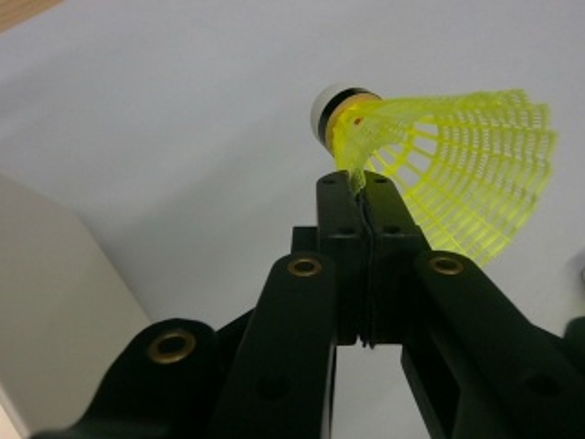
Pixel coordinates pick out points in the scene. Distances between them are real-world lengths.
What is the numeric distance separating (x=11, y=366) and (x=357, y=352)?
179 millimetres

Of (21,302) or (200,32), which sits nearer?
(21,302)

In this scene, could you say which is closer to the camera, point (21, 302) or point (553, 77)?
point (21, 302)

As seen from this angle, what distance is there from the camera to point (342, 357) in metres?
0.234

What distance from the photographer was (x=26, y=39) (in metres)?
0.267

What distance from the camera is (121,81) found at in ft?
0.865

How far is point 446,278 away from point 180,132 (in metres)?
0.220

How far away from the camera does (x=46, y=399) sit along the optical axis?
0.099 metres

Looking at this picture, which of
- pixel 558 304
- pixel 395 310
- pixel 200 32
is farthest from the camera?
pixel 200 32

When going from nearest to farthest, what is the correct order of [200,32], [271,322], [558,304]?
[271,322], [558,304], [200,32]

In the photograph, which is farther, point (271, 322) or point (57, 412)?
point (57, 412)

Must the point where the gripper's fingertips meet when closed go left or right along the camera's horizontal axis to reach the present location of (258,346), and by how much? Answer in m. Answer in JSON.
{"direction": "left", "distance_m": 0.018}

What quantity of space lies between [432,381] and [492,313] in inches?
0.71

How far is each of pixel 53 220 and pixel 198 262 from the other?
0.255 ft

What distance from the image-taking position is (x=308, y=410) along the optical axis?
1.92 inches

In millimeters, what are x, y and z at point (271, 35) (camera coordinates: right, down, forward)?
(-14, -126, 274)

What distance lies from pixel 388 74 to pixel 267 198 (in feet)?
0.400

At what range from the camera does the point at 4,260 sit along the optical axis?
12.6 centimetres

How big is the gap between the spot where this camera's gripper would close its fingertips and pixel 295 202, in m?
0.146

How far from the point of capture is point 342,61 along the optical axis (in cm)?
27.2

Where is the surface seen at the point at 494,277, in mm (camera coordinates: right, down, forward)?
(131, 37, 246)

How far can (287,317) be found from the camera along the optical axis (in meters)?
0.066

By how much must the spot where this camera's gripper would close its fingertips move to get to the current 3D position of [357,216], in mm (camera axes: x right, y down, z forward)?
(3, 4, -12)

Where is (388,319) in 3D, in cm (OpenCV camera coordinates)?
(2.2, 2.2, 8.7)

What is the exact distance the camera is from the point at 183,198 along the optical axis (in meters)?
0.250

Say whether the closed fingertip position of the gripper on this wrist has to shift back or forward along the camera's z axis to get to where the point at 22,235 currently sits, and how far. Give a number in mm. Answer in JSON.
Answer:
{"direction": "forward", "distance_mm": 44}

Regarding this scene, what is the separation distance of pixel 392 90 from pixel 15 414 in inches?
10.11
